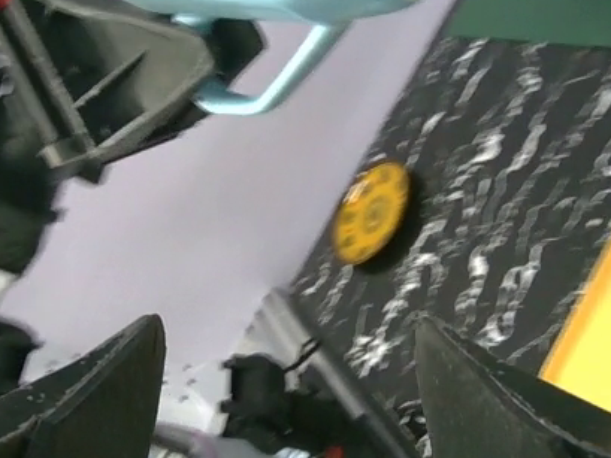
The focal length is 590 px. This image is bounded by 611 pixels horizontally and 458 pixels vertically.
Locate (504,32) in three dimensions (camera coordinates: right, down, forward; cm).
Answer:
(23.5, -23.3, 70.1)

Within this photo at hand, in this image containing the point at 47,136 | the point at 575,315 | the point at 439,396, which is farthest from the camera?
the point at 575,315

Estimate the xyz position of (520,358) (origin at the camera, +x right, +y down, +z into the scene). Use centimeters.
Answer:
(18.4, 11.1, 49.9)

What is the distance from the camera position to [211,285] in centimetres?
88.4

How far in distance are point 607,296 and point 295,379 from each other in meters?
0.417

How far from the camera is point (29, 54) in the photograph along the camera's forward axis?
26.0 centimetres

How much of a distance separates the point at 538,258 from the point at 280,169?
0.429m

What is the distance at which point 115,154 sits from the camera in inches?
10.08

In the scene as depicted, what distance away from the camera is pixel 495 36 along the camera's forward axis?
0.715 meters

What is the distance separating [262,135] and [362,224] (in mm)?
194

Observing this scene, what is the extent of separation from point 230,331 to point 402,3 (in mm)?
806

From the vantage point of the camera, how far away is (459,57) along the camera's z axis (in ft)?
2.499

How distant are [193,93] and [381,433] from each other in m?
0.463

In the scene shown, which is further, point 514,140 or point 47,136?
point 514,140

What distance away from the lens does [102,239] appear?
80.7 cm

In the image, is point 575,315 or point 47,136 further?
point 575,315

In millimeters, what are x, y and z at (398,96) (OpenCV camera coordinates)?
(134, -192, 853)

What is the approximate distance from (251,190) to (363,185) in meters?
0.164

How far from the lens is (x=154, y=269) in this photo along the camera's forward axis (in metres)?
0.846

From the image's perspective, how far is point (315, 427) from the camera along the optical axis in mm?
621

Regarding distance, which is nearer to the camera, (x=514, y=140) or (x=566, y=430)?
(x=566, y=430)

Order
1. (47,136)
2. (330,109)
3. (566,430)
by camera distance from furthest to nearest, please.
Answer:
(330,109)
(47,136)
(566,430)

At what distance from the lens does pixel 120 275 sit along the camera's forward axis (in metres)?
0.832
